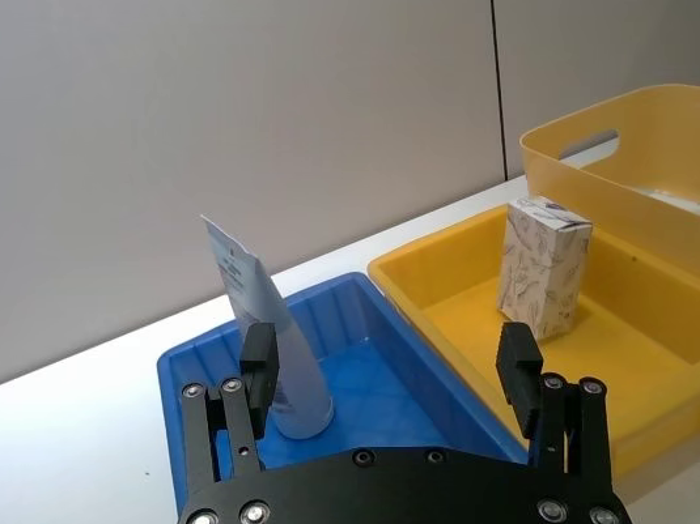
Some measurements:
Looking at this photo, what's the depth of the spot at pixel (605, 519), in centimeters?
10.6 cm

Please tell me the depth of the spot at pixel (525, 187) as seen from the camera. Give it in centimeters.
63.4 cm

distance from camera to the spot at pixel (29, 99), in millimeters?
399 mm

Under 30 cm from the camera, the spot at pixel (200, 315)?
nope

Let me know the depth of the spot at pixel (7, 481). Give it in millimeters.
397 mm

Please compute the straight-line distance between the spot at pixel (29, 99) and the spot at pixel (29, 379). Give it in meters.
0.262 m

